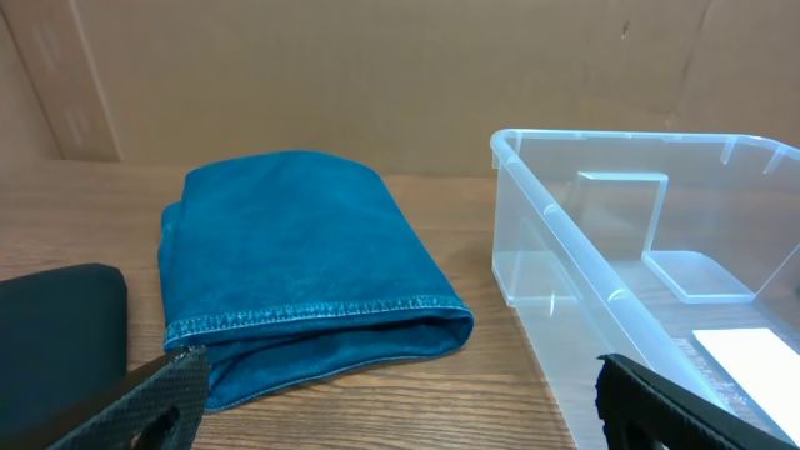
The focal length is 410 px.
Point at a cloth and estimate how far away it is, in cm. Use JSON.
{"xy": [306, 289], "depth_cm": 28.4}
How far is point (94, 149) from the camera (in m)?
0.604
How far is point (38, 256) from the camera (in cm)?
39.9
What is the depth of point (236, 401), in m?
0.266
